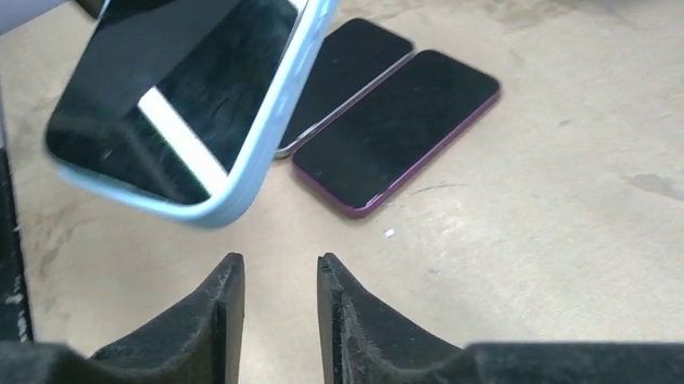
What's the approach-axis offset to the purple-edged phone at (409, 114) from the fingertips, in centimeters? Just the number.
17.3
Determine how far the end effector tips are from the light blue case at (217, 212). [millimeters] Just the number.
40
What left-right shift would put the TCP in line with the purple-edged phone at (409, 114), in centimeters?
8.6 right
